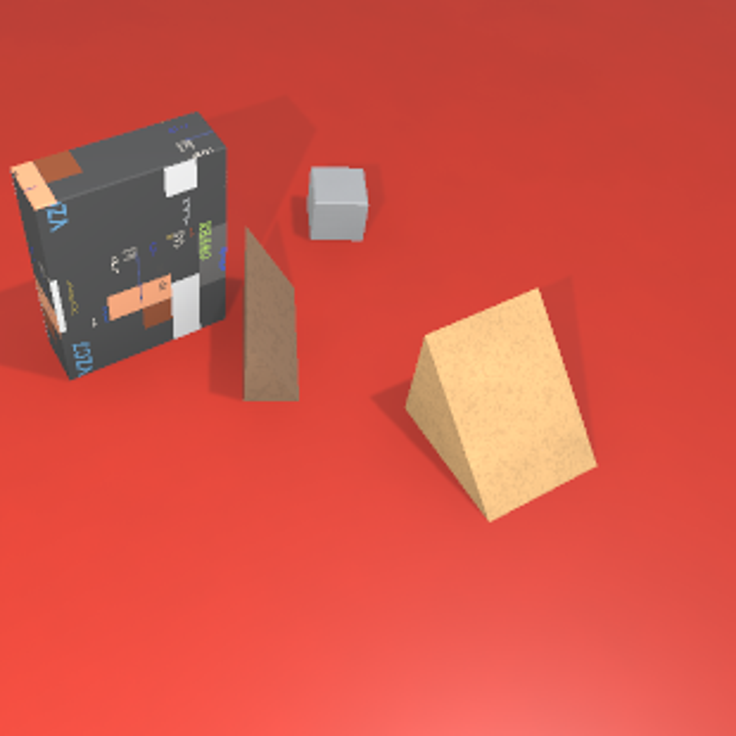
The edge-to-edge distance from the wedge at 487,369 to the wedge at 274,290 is 0.06 m.
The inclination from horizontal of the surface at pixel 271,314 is 59°.
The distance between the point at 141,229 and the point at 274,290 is 0.10 m.
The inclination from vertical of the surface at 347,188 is 90°.
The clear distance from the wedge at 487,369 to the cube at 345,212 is 0.11 m.
